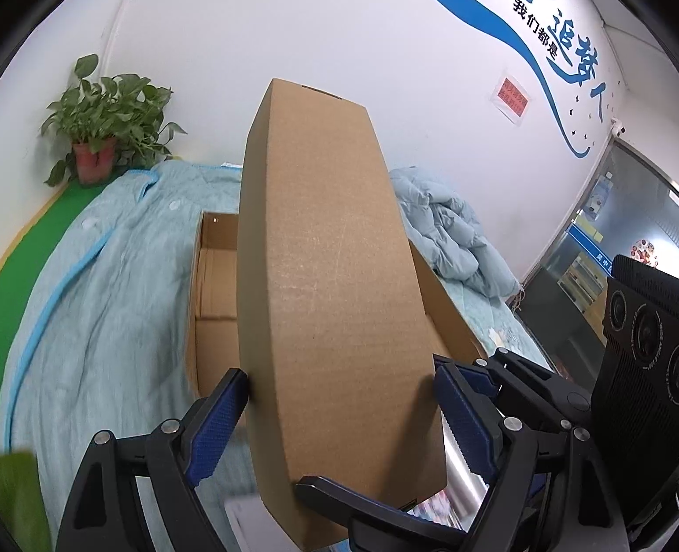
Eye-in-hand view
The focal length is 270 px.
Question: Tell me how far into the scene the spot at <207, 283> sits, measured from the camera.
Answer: 37.6 cm.

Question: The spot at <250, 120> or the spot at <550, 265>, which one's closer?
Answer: The spot at <250, 120>.

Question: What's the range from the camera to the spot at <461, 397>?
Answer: 8.9 cm.

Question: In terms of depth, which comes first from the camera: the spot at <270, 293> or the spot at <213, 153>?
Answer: The spot at <270, 293>.

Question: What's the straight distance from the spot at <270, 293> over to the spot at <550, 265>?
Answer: 295.2 cm.

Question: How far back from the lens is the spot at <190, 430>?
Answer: 6.8 cm.

